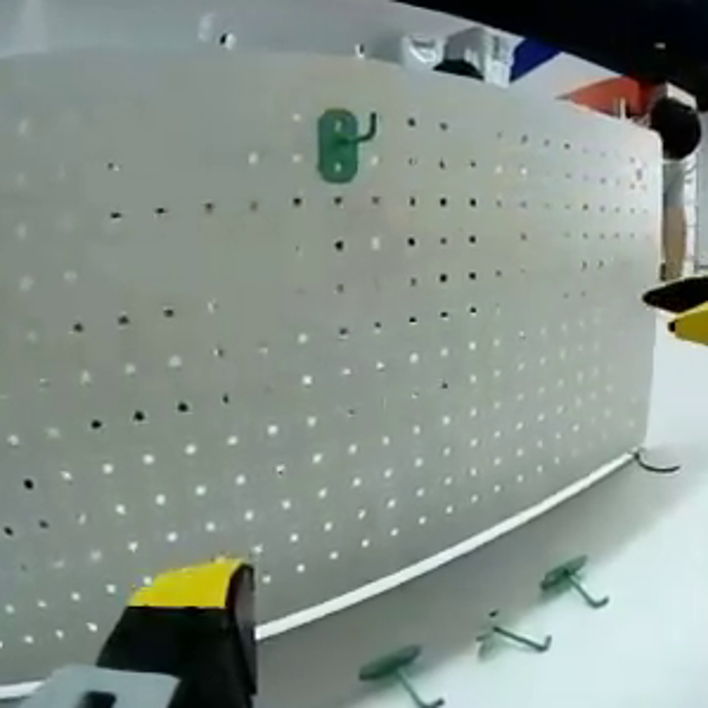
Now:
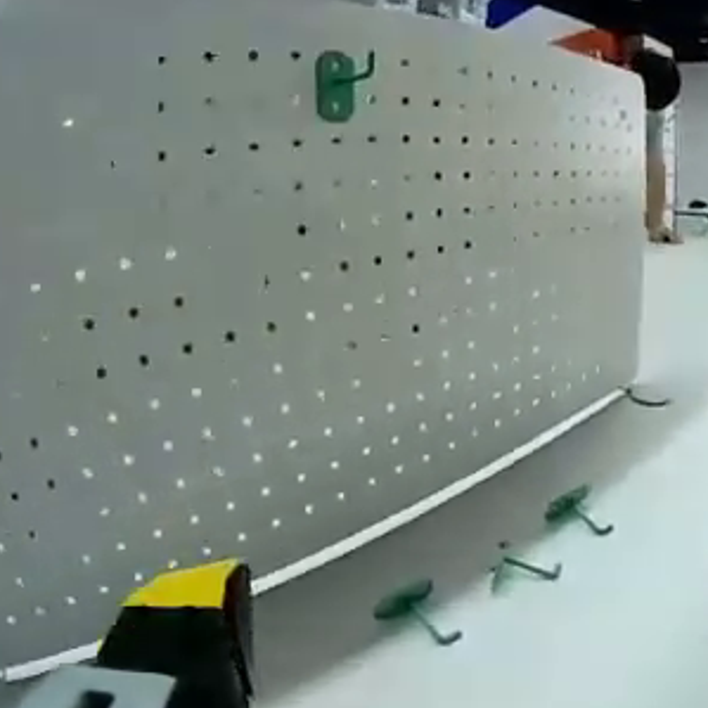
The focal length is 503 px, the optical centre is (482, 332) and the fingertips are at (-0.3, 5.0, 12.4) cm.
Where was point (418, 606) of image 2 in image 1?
[403, 670]
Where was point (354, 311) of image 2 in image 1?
[353, 375]
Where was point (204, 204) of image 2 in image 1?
[208, 262]
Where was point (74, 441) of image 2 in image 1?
[69, 487]
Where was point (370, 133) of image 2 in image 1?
[374, 194]
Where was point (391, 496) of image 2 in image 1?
[385, 557]
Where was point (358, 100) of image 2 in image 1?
[362, 161]
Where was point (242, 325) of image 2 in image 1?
[239, 387]
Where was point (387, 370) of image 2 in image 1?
[385, 435]
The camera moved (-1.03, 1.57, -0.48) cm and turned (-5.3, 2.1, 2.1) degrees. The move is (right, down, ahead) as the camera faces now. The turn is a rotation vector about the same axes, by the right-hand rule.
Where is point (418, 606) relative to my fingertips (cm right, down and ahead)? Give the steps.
Match in image 1: (403, 670)
Lens distortion: too large to triangulate
Depth ~ 28.6 cm
Right of the camera ~ -4.1 cm
Down from the camera ~ 17.6 cm
From the fingertips = (right, down, depth) - fingertips = (-4.1, 17.6, 28.6) - (-0.3, 5.0, 12.4) = (-3.8, 12.6, 16.2) cm
Would closing now pinch that exact spot? no
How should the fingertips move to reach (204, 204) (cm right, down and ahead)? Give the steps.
Match in image 1: (208, 262)
Lens distortion: too large to triangulate
Depth ~ 22.8 cm
Right of the camera ~ -14.5 cm
Down from the camera ~ -6.7 cm
From the fingertips = (right, down, depth) - fingertips = (-14.5, -6.7, 22.8) - (-0.3, 5.0, 12.4) = (-14.2, -11.7, 10.4) cm
Would closing now pinch that exact spot? no
